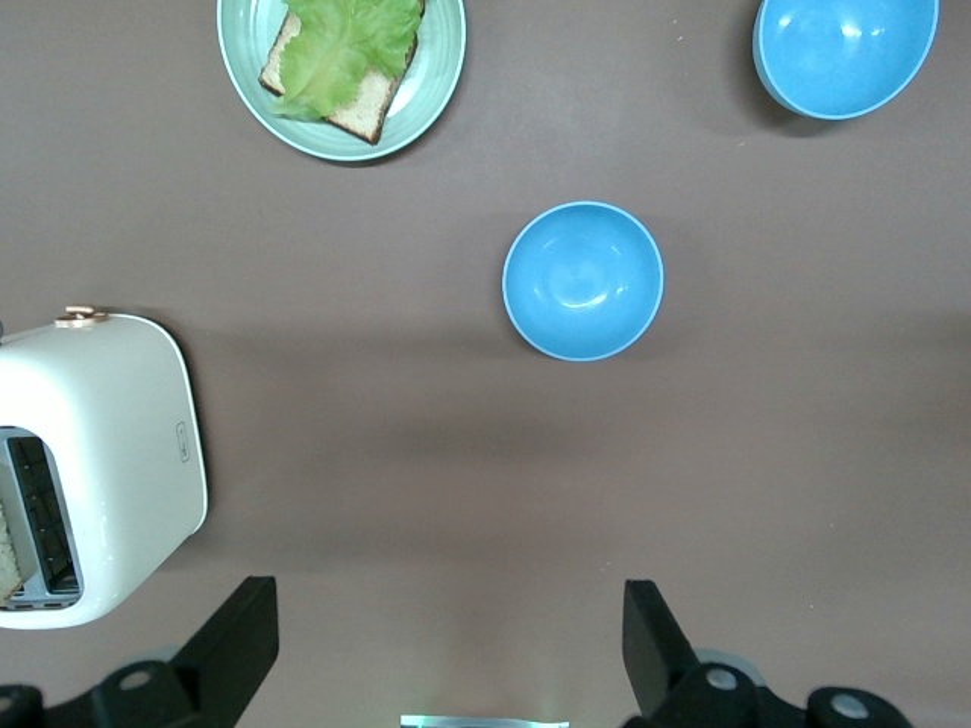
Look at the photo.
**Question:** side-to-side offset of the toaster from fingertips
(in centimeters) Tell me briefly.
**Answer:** Looks like 27.5 cm left.

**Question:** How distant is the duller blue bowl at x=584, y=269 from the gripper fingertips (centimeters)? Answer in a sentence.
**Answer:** The gap is 40.4 cm.

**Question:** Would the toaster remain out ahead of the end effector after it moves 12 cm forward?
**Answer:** yep

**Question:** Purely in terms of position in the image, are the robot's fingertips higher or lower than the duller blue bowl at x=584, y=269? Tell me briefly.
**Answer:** The robot's fingertips are lower in the image.

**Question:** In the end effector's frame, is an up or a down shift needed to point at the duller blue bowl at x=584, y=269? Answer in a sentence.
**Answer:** Move the gripper up.

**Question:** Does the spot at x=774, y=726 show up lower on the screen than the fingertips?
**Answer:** Yep.

